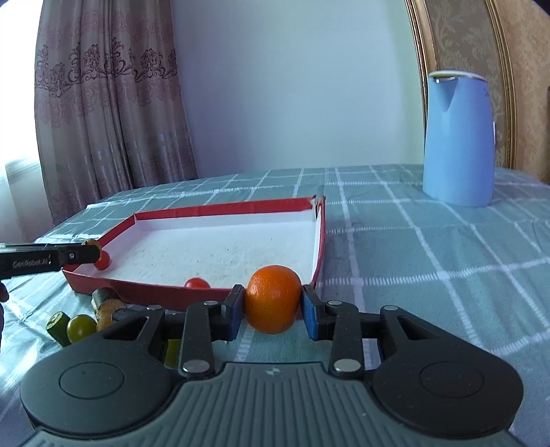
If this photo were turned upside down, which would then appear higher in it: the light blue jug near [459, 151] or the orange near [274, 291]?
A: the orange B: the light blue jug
A
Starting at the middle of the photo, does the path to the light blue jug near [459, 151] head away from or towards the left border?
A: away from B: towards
A
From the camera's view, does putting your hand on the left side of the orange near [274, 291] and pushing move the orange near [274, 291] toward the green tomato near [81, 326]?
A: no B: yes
A
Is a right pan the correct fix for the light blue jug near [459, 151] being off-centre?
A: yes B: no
A
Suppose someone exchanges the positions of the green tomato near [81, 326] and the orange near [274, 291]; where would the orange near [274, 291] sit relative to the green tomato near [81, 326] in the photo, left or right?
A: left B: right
A
